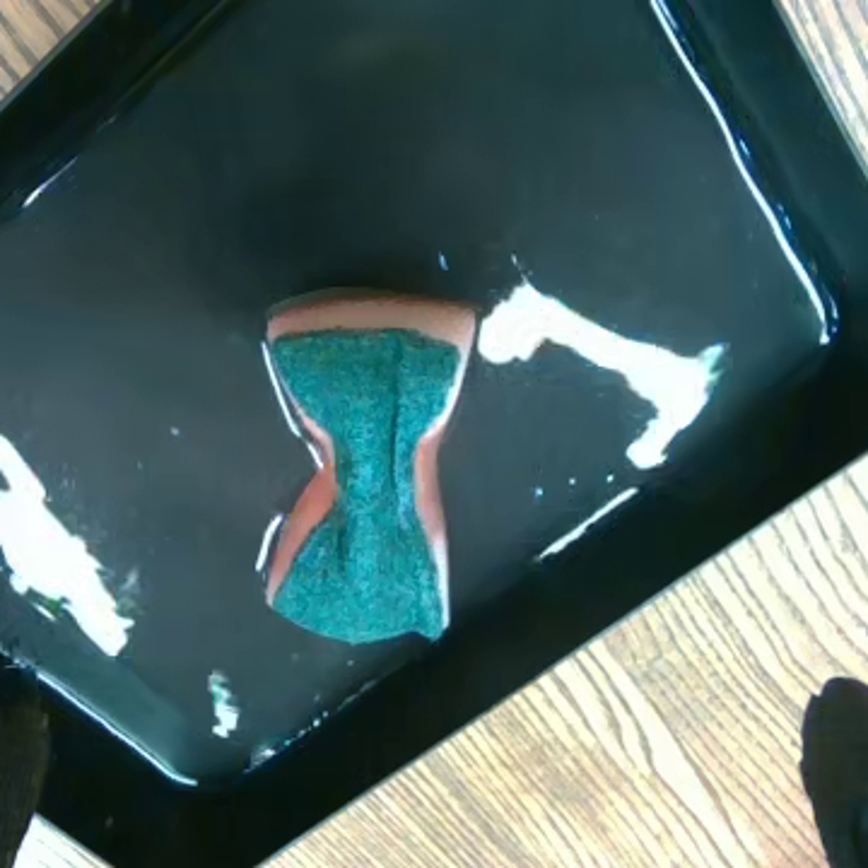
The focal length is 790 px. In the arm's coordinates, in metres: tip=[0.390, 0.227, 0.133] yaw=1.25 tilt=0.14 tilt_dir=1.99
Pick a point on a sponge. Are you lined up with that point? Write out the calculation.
Sponge: at (367, 348)
Spot straight below the gripper: (381, 424)
Error right in the picture ≈ -0.003 m
Error up in the picture ≈ 0.019 m
Picture right, in the arm's axes = (cos(yaw), sin(yaw)) = (cos(1.25), sin(1.25)) = (0.315, 0.949)
Picture up, in the arm's axes = (-sin(yaw), cos(yaw)) = (-0.949, 0.315)
Move = error right * picture right + error up * picture up = -0.003 * (0.315, 0.949) + 0.019 * (-0.949, 0.315) = (-0.019, 0.003) m
Goal = tip + move = (0.390, 0.227) + (-0.019, 0.003) = (0.371, 0.230) m
Length of the move = sqrt((-0.019)^2 + 0.003^2) = 0.019 m
Lined up (within 0.02 m)? 0.019 < 0.02, so yes
